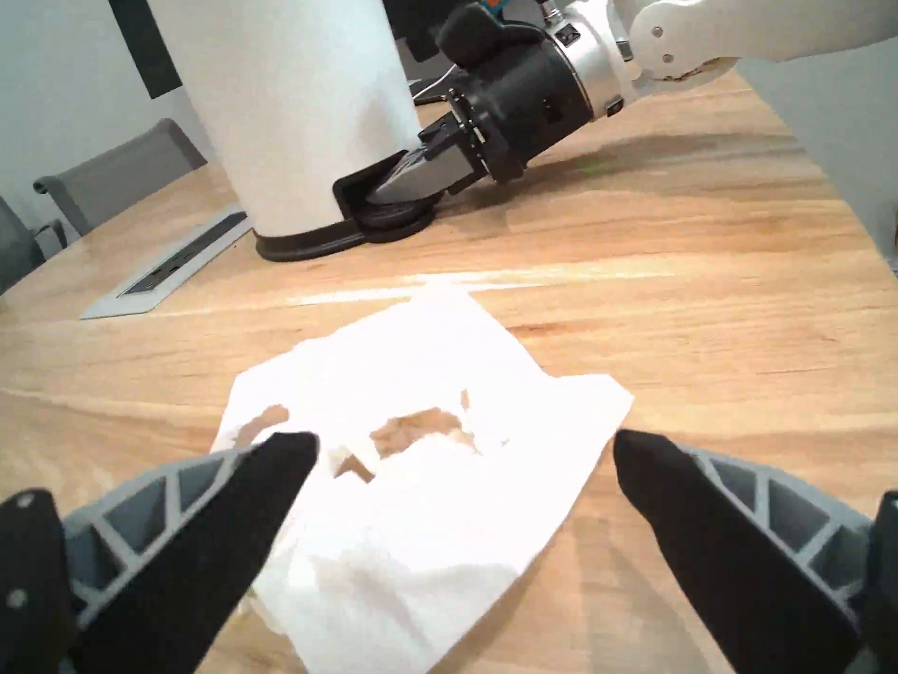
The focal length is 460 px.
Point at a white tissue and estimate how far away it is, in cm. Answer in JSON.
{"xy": [384, 570], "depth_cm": 10.4}
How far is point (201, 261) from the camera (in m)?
0.429
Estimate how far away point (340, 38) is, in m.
0.300
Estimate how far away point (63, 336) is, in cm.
38.1
